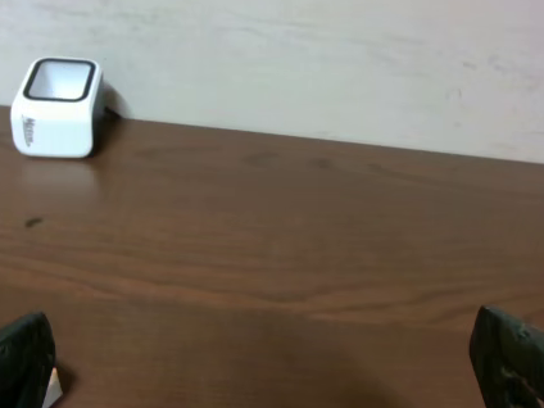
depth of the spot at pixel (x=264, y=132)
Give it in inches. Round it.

roughly 24 inches

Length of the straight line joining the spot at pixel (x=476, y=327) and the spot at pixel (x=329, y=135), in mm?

roughly 532 millimeters

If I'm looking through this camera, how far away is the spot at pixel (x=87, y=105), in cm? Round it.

roughly 46 centimeters

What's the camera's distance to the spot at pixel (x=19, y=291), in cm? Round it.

roughly 30 centimeters

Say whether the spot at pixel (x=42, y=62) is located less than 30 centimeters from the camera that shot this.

no

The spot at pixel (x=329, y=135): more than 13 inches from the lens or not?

yes

